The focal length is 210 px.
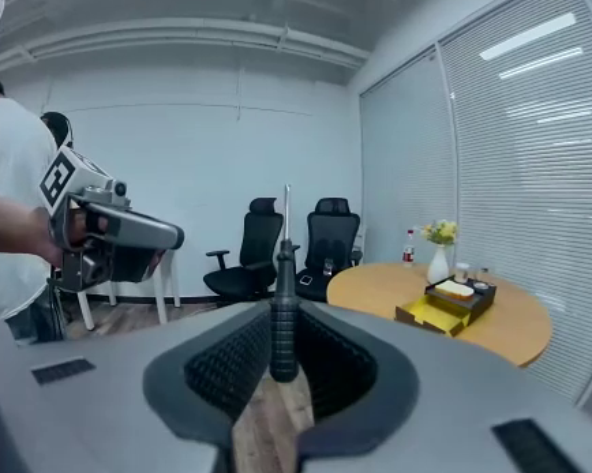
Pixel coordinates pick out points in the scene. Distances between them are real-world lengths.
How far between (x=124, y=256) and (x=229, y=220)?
6.345 feet

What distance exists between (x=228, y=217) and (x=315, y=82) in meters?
1.945

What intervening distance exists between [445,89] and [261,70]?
1.927 metres

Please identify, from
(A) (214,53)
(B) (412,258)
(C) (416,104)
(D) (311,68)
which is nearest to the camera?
(B) (412,258)

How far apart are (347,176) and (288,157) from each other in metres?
0.751

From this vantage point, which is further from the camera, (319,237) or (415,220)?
(319,237)

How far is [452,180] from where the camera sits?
122.1 centimetres

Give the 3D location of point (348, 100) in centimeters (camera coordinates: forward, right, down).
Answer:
(222.2, 68.7, -170.7)

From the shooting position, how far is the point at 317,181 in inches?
89.23

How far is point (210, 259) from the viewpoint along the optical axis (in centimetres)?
207.4

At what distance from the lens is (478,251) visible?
3.612 feet

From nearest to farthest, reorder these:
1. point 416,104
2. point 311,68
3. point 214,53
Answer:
1. point 416,104
2. point 214,53
3. point 311,68

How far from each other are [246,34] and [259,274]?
2280mm

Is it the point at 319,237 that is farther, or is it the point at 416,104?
the point at 319,237

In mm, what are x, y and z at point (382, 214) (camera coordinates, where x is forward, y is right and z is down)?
(1972, 867, -203)

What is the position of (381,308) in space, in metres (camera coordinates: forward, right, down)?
(0.769, 0.329, 0.286)

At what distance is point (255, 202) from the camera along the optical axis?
2.032 metres

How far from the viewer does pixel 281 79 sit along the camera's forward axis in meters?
1.977

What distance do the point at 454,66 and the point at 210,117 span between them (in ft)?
7.361

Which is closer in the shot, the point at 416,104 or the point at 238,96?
the point at 416,104

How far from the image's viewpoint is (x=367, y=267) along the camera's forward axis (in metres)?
1.249

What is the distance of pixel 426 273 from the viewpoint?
1108 millimetres

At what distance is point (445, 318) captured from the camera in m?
0.645
